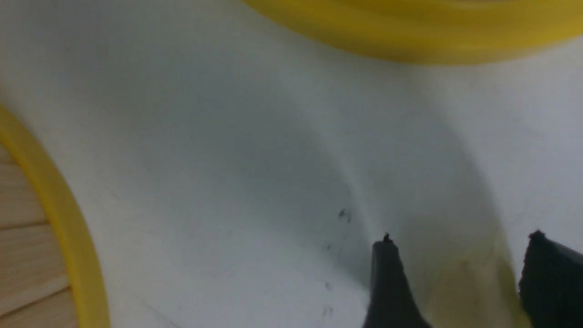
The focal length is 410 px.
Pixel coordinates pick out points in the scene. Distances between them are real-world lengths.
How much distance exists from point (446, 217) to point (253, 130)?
0.228ft

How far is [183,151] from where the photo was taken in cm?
13.6

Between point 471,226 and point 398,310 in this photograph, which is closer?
point 398,310

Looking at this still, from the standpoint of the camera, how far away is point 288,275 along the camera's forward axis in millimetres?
132

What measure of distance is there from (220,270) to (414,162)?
0.237 ft

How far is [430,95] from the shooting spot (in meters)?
0.140

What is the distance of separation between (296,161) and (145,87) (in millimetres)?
56

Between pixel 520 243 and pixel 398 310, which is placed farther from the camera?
pixel 520 243

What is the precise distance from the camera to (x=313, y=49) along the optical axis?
0.141 metres

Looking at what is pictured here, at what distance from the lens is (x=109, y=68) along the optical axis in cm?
13.9

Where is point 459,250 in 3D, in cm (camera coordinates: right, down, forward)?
(5.3, 2.5, 13.2)

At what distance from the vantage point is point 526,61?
143mm

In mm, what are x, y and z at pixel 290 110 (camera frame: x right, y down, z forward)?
(-1, -20, 139)

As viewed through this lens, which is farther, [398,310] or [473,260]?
[473,260]

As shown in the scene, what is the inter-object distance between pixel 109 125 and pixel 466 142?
0.119m

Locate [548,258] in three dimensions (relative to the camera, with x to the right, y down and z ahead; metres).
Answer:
(0.066, 0.023, 0.108)

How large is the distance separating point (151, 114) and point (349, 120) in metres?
0.066

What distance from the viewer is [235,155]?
0.136 m

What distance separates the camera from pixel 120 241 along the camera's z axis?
0.438 ft

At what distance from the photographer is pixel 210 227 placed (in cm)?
13.2
